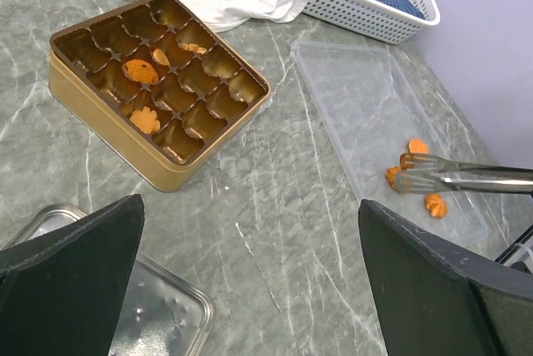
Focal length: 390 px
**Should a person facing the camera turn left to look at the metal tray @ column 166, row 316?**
no

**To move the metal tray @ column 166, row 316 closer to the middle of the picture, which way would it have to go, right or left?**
right

